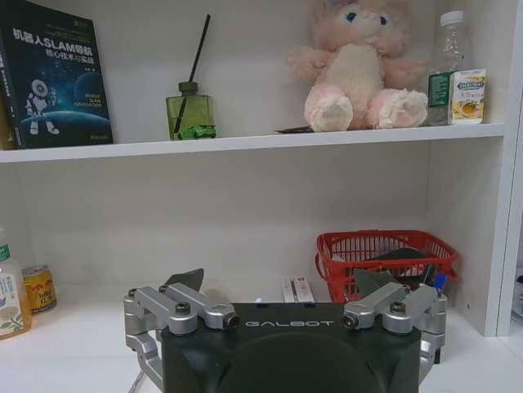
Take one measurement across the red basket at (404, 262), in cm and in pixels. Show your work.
Physical size ~ 27.4 cm
Edges: (317, 269), (457, 258)
Size in the image = sqrt((457 - 317)**2 + (269 - 258)**2) = 140 px
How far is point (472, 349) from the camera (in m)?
0.482
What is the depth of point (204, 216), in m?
0.723
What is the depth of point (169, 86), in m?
0.667
